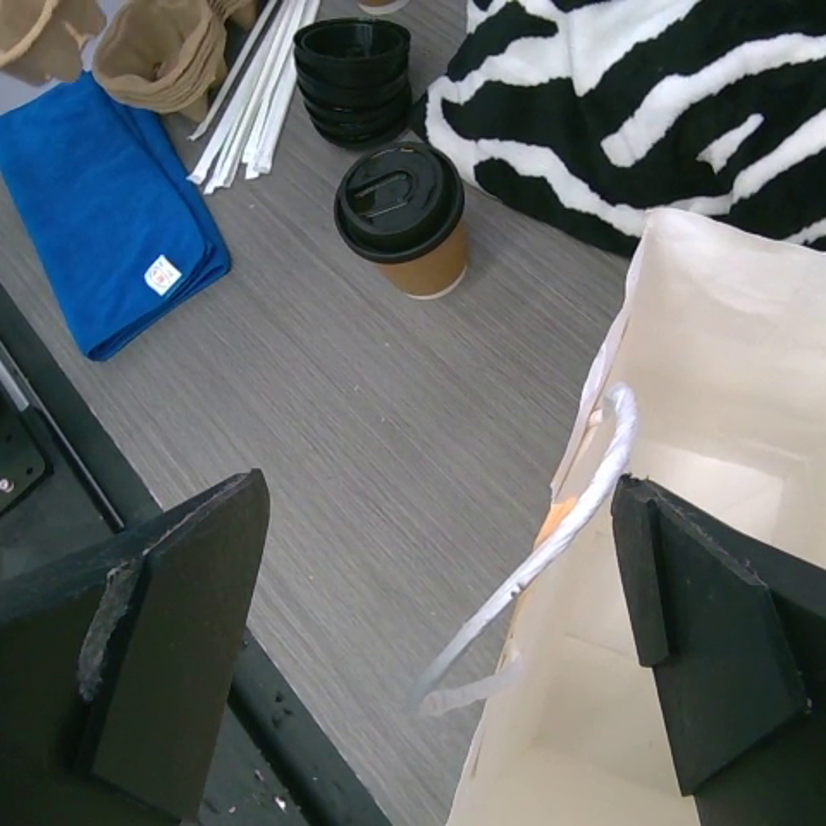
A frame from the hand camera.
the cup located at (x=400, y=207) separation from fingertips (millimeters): 321
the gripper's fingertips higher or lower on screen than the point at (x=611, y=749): higher
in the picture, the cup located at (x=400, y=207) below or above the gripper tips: above
